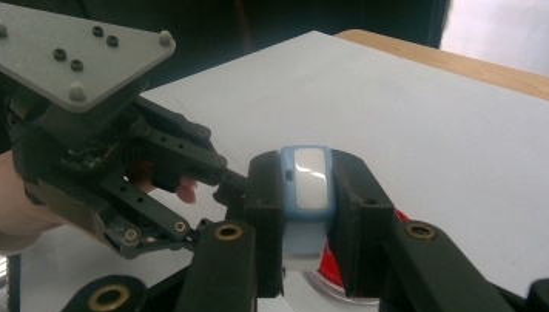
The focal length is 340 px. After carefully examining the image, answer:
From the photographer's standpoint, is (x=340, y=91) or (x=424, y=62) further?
(x=424, y=62)

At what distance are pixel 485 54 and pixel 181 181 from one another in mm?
1693

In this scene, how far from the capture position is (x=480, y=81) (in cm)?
39.6

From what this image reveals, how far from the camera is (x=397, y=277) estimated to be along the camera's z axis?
6.9 centimetres

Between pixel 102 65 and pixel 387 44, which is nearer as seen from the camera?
pixel 102 65

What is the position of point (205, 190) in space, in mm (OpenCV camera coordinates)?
(-63, 32, 308)

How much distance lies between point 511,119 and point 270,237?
1.151ft

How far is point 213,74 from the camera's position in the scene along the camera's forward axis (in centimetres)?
51.5

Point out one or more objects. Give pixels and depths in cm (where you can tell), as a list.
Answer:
- dish (336,277)
- white panel (310,184): 9.0 cm

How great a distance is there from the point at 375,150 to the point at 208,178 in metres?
0.184

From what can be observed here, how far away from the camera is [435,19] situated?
4.902 ft

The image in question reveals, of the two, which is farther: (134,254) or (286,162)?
(134,254)

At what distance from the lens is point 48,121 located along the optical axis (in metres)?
0.142

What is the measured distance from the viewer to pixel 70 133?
142 millimetres

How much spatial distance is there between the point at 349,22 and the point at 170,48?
134.0cm

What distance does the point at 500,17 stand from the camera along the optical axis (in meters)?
1.381

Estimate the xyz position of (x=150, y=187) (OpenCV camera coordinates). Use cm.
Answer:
(-8.2, 2.1, 22.1)

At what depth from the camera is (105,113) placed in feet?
0.465
